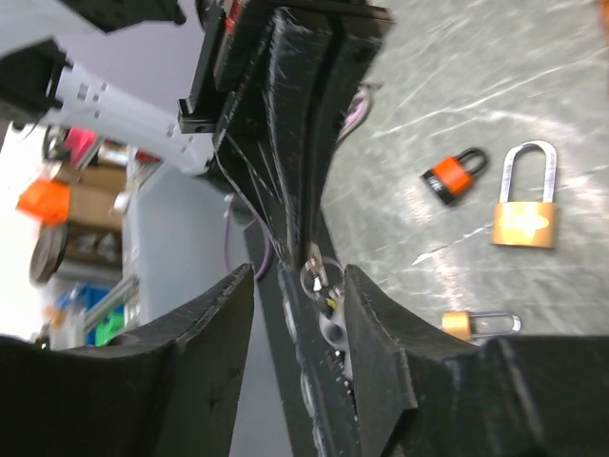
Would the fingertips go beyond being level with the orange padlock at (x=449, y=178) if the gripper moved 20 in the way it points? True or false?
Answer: true
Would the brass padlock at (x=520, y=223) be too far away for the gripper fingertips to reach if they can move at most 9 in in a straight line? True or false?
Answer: true
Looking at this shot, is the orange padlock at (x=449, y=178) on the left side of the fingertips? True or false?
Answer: false
